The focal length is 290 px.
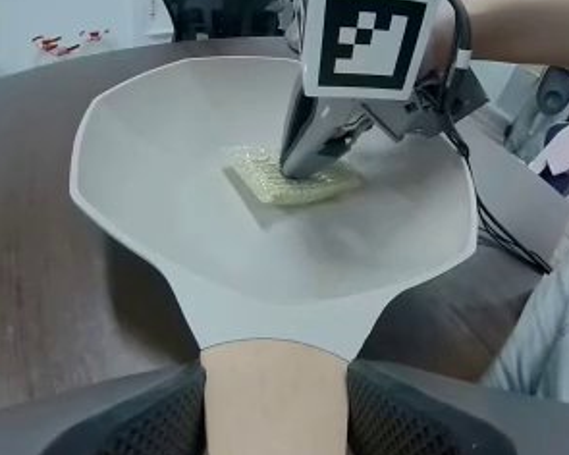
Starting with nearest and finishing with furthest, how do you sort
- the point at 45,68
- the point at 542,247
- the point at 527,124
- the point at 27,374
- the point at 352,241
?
the point at 27,374 < the point at 352,241 < the point at 542,247 < the point at 45,68 < the point at 527,124

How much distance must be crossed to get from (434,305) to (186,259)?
218mm

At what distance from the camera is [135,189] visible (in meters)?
0.222

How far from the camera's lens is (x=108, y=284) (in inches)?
8.02

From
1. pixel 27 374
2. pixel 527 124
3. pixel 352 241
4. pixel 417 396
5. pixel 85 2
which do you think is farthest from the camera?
pixel 527 124

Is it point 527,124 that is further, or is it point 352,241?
point 527,124

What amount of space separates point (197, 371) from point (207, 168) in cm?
24.2

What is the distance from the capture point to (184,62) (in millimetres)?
271

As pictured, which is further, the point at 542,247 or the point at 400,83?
the point at 542,247

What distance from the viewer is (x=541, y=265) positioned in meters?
0.301

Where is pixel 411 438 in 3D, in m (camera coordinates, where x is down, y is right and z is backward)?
(0.054, 0.033, -0.062)

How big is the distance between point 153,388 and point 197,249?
0.568ft

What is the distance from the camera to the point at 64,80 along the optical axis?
42.1 cm

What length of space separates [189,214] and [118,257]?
2.84 inches

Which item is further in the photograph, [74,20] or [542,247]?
[74,20]

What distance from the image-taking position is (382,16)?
0.385 feet

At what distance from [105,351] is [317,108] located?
23.0 centimetres

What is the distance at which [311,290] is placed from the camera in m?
0.227

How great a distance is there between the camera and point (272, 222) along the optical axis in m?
0.266

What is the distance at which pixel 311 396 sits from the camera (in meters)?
0.087

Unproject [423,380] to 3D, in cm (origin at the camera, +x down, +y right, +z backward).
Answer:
(4.4, 4.0, -7.3)

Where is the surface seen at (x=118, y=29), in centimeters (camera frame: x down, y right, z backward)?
(-147.9, -122.8, -174.4)

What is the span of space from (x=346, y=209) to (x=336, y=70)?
160 mm
